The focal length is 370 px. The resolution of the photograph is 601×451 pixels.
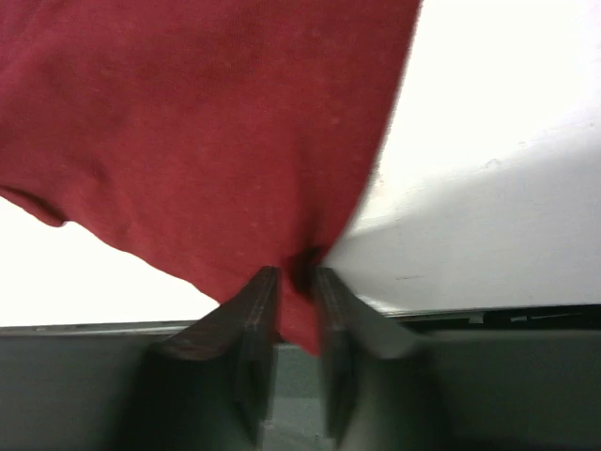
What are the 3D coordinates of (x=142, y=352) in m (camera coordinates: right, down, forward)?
(-0.015, 0.012, 0.035)

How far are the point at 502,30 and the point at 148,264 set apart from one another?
0.176m

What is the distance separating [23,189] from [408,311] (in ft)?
0.686

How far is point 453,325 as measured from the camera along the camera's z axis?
0.135 meters

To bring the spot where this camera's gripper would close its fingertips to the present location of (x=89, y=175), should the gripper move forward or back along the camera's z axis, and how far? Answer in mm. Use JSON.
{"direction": "forward", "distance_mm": 25}

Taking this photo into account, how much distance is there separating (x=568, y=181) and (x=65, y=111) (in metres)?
0.186

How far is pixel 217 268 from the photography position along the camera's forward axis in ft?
0.539

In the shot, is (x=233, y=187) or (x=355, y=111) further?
(x=233, y=187)

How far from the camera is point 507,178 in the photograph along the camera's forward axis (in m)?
0.103

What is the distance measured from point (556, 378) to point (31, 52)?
192 millimetres

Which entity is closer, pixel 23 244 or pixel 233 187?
pixel 233 187

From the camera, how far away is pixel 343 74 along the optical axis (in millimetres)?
104

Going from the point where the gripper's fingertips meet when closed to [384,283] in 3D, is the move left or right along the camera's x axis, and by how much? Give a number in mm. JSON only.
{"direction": "right", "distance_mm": 35}

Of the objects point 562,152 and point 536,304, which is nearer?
point 562,152

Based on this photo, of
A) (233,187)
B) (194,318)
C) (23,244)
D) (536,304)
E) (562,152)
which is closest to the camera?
(562,152)

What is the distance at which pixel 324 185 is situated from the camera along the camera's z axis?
4.87 inches

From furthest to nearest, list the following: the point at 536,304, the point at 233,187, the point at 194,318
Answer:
1. the point at 194,318
2. the point at 233,187
3. the point at 536,304

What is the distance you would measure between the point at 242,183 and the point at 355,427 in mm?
92

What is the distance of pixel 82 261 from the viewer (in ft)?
0.749

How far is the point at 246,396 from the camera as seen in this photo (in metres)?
0.076

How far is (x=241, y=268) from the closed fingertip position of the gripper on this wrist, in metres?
0.023

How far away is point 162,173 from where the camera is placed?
0.153 m

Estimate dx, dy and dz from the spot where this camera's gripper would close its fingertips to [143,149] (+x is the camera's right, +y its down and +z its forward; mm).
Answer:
(-61, -49, 3)

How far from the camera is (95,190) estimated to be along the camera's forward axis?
0.178 metres

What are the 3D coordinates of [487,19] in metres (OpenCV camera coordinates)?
(0.046, -0.049, 0.088)

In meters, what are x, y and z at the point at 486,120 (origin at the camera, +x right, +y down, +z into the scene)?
(0.050, -0.028, 0.098)
